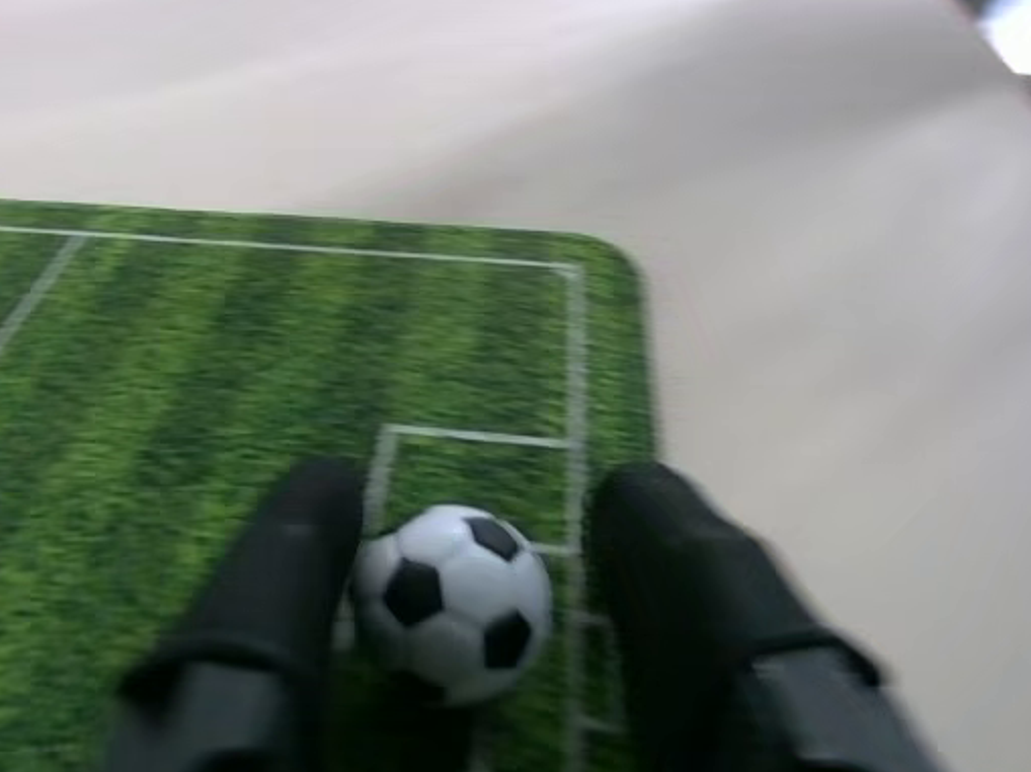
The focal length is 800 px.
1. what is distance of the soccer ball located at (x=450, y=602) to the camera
100 millimeters
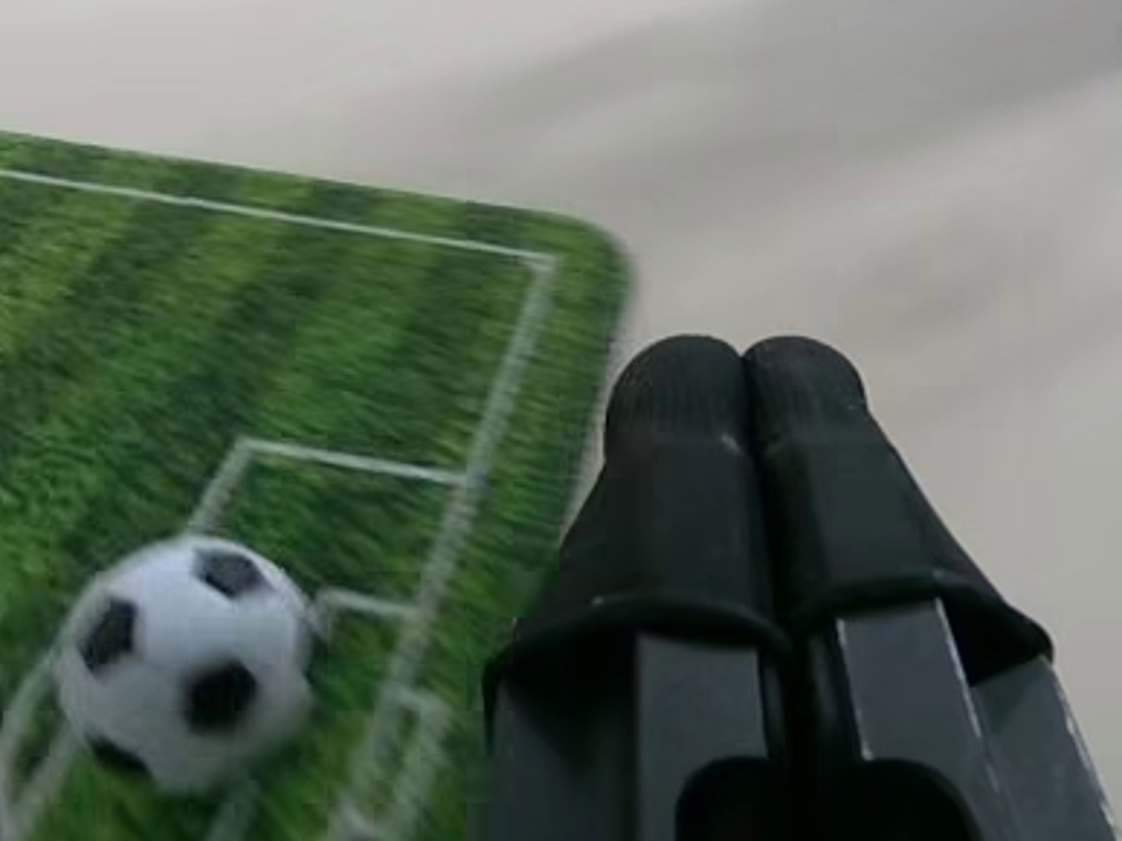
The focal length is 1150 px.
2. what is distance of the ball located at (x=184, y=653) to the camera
107 millimeters
